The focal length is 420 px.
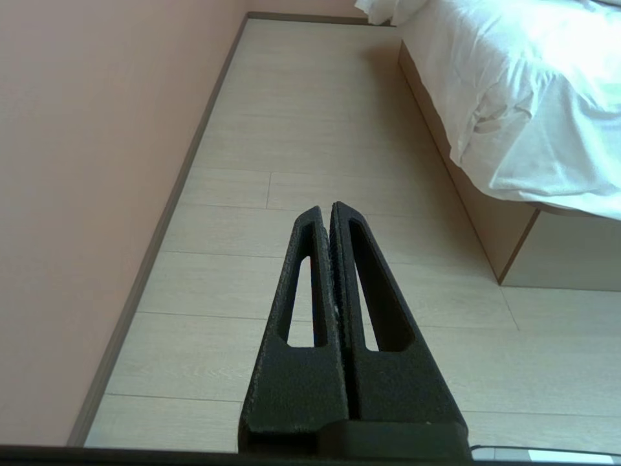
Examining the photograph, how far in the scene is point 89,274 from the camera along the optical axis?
0.702 m

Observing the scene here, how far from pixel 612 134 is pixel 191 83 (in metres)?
1.107

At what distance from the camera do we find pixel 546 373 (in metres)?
0.878

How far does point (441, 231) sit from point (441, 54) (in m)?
0.460

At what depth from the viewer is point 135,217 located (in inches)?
35.50

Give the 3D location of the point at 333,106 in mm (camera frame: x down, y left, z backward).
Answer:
(-522, -92, -1752)

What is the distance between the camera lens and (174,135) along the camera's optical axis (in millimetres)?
1170

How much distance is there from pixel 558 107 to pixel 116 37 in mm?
789

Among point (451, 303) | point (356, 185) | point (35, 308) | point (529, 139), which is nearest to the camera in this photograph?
point (35, 308)

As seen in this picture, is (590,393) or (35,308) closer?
(35,308)

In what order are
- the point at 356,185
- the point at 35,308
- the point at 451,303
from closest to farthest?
1. the point at 35,308
2. the point at 451,303
3. the point at 356,185

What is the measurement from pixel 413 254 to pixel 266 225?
1.310ft

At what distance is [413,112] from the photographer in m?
1.756

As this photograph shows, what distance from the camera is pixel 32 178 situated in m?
0.530

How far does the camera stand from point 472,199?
1.219m

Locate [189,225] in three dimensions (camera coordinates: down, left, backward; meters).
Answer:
(-0.020, 0.331, -1.137)

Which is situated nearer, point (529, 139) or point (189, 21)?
point (529, 139)

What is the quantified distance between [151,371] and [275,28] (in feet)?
7.328

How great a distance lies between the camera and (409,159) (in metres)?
1.473

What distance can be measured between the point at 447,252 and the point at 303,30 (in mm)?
1891

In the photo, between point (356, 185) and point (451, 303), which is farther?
point (356, 185)

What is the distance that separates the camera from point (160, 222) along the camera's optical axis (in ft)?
3.502

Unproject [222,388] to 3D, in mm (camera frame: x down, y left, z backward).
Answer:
(301, 171, -804)
